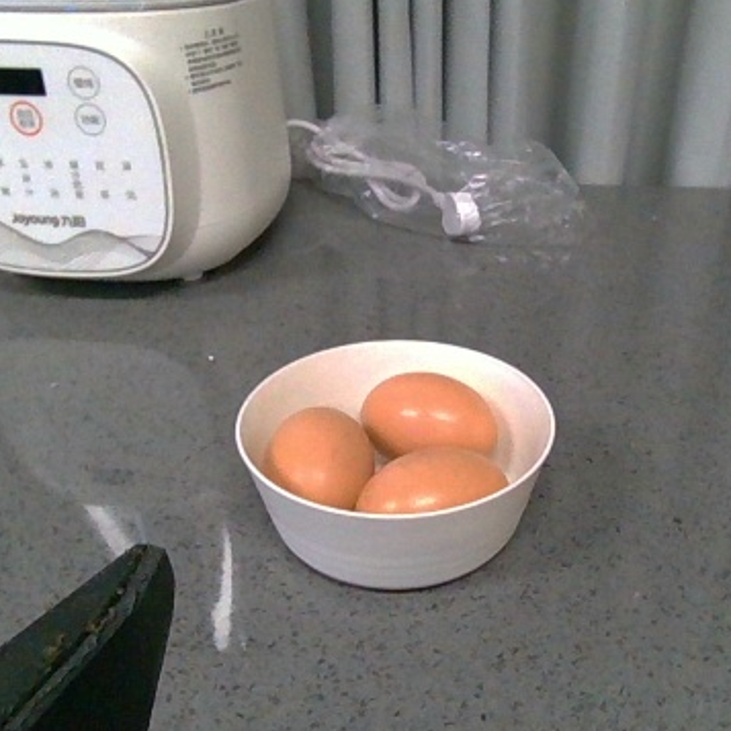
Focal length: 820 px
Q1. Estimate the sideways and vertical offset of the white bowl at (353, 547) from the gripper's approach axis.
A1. left: 0.031 m, down: 0.111 m

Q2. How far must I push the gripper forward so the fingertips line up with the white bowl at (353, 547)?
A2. 0.130 m

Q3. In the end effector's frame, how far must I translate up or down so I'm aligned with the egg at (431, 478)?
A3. down: 0.096 m

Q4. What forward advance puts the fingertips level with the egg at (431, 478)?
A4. 0.147 m

